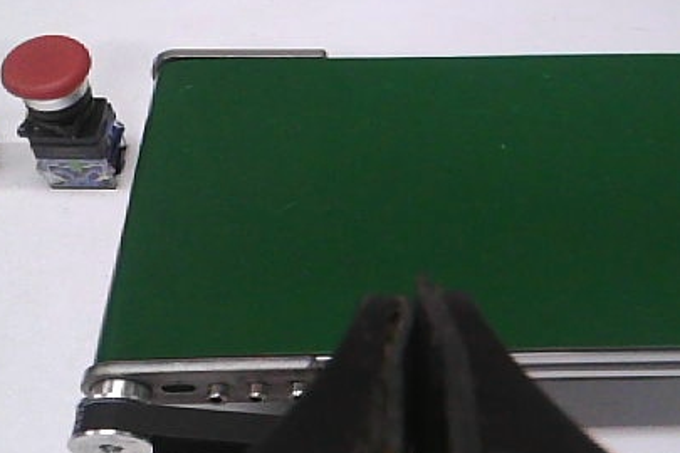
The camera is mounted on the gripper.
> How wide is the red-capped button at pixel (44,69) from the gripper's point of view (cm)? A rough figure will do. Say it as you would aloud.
Four centimetres
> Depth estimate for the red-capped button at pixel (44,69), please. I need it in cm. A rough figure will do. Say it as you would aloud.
Thirty-six centimetres
